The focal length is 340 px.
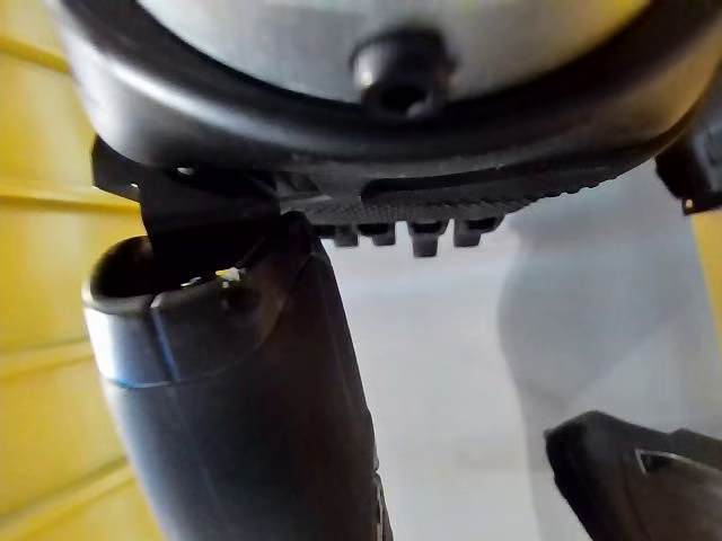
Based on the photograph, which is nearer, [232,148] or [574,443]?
[232,148]

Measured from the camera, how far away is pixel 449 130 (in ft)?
0.19

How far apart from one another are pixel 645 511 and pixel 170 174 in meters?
0.27

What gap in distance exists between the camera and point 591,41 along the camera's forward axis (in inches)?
2.00

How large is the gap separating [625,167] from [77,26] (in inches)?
3.83

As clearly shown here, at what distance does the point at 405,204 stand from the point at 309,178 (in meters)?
0.03

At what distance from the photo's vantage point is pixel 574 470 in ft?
0.60

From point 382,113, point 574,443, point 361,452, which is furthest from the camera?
point 574,443

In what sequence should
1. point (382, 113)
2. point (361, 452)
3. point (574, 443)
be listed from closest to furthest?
point (382, 113) → point (361, 452) → point (574, 443)

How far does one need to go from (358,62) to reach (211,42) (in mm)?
23

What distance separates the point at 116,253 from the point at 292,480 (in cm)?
6.1

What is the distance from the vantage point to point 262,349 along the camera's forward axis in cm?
6.2

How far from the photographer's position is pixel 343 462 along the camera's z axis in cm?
7.7

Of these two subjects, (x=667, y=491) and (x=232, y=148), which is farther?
(x=667, y=491)

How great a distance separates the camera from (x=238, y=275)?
61 millimetres

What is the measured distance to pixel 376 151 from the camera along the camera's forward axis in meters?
0.06

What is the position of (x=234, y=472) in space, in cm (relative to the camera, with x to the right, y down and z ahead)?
(-2.5, 3.7, 6.4)

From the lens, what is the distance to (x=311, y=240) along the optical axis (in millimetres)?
77

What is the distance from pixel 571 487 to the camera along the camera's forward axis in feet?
0.63

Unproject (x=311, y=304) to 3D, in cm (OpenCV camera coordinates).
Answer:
(-1.2, 0.6, 7.2)

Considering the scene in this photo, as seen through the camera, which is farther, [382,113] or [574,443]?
[574,443]

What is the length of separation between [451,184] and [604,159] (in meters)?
0.03

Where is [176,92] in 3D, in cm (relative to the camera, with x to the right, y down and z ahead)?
(-3.0, -2.9, 5.4)
